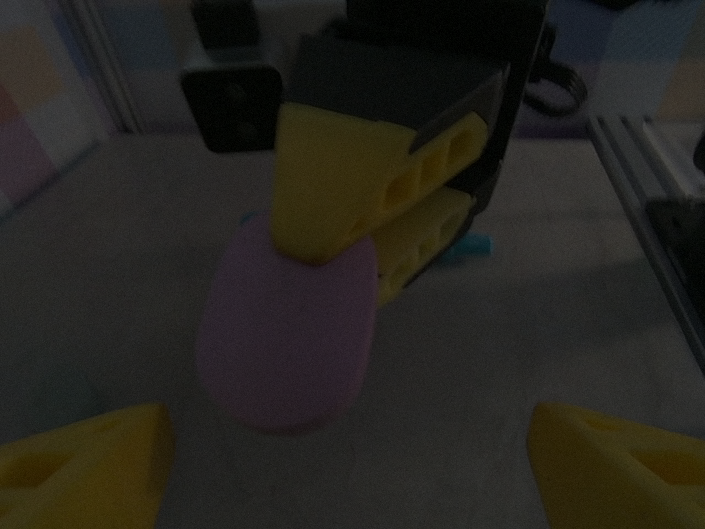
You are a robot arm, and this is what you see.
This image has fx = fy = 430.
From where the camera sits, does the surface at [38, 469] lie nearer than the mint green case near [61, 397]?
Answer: yep
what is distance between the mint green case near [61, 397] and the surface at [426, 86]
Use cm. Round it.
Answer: 32 cm
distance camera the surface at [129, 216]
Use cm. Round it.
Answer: 51 cm
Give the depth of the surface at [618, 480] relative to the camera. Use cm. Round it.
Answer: 6 cm
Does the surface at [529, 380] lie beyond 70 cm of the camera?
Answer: nope
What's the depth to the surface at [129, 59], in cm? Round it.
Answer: 69 cm
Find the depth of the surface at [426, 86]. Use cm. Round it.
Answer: 10 cm
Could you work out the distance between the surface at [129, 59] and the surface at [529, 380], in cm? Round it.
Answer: 74 cm
